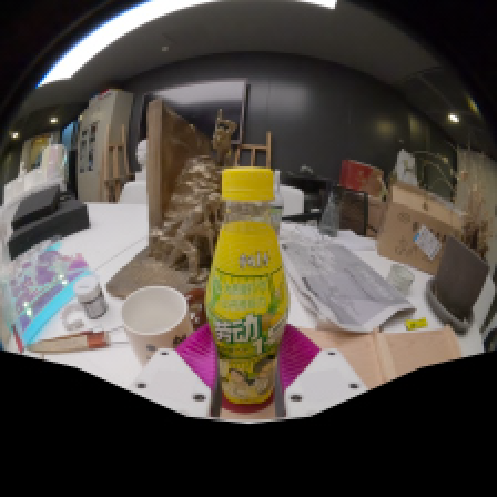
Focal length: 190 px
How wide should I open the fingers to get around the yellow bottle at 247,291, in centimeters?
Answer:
I'd say 4.6 centimeters.
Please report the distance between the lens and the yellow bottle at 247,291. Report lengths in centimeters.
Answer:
About 10.3 centimeters.
